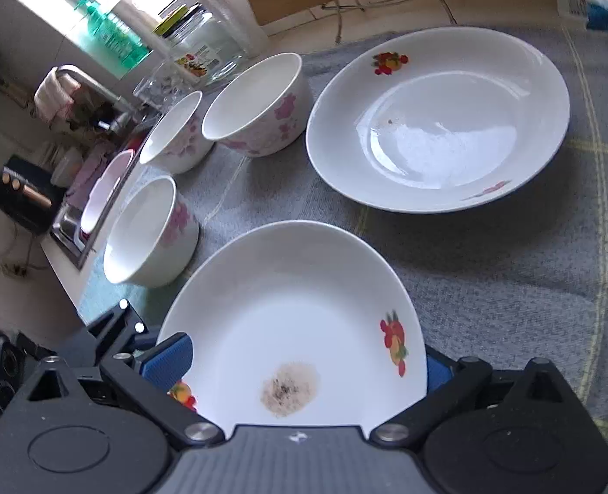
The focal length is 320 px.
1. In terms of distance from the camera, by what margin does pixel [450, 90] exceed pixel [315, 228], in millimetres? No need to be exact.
~47 mm
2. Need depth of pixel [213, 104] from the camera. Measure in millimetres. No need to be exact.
~289 mm
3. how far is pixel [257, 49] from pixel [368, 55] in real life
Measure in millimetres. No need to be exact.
~300 mm
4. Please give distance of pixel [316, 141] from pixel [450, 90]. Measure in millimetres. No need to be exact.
~108 mm
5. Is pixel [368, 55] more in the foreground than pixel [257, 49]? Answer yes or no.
Yes
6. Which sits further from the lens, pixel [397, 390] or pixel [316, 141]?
Pixel [316, 141]
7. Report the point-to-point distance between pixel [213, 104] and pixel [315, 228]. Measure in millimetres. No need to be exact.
~212 mm
